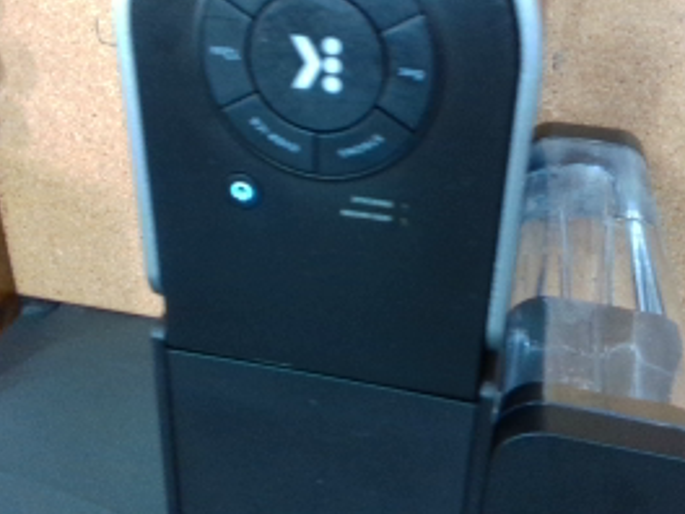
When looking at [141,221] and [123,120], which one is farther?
[123,120]

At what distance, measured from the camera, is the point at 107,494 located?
0.515m

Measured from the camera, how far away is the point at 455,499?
0.931ft

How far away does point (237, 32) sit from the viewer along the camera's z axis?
0.217 m

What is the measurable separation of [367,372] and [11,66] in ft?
1.498

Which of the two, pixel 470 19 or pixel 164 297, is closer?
pixel 470 19

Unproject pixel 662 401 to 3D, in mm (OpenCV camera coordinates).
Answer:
(112, 50, 277)

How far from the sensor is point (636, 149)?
49.4 centimetres

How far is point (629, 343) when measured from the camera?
307 millimetres

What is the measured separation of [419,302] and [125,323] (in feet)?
1.571

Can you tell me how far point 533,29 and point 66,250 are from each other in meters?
0.553

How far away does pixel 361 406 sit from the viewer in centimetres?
27.3

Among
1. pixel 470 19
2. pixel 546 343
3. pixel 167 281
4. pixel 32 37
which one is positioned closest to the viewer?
pixel 470 19

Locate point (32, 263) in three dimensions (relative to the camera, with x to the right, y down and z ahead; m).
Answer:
(-0.263, 0.005, 0.689)

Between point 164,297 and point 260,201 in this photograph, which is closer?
point 260,201

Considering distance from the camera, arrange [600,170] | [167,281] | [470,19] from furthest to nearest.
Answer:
1. [600,170]
2. [167,281]
3. [470,19]

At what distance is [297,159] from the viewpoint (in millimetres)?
231

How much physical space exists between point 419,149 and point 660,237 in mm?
233

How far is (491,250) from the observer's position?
23.2cm

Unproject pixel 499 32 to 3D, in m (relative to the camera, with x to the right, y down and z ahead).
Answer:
(0.040, -0.057, 0.200)

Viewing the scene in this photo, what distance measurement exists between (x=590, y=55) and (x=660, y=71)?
4.4 centimetres

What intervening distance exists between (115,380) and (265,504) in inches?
13.20

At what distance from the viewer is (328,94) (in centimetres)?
21.9
